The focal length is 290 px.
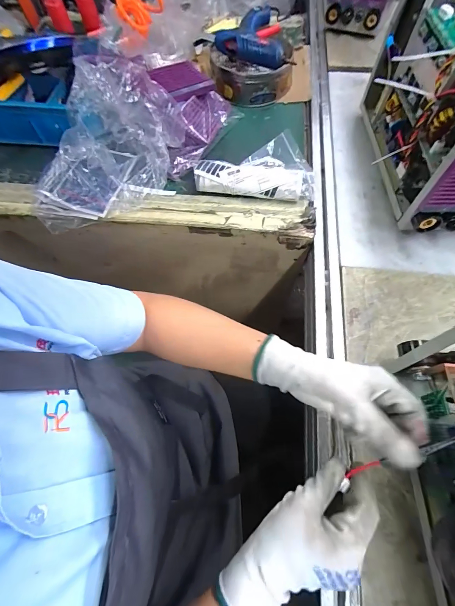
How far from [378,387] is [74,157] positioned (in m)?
0.54

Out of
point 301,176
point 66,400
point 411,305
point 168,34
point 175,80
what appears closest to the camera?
point 66,400

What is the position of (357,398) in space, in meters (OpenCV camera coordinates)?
(0.115, 0.085, 0.254)

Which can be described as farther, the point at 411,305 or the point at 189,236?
the point at 189,236

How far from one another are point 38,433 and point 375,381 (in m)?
0.28

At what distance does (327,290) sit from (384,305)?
0.09m

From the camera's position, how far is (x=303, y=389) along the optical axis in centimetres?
27.8

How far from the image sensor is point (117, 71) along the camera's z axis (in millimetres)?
466

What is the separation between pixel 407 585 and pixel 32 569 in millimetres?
352

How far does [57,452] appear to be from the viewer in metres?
0.20

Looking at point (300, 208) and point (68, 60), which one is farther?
point (68, 60)

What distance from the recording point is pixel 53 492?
0.20 metres

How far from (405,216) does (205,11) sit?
540 millimetres

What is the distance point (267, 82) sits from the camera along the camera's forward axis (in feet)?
1.95

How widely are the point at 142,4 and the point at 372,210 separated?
2.108ft

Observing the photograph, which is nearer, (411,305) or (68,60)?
(411,305)

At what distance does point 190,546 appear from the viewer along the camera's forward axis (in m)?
0.41

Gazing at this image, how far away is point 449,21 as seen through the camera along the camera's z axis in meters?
0.42

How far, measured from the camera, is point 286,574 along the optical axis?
24.4cm

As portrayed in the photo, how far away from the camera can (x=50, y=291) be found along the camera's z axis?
0.26 m

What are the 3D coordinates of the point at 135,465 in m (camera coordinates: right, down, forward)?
(-0.075, 0.133, 0.235)

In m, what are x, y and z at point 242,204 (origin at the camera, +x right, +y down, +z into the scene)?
(0.027, -0.177, 0.515)

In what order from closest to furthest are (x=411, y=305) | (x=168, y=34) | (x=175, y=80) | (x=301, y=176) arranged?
(x=411, y=305), (x=301, y=176), (x=175, y=80), (x=168, y=34)
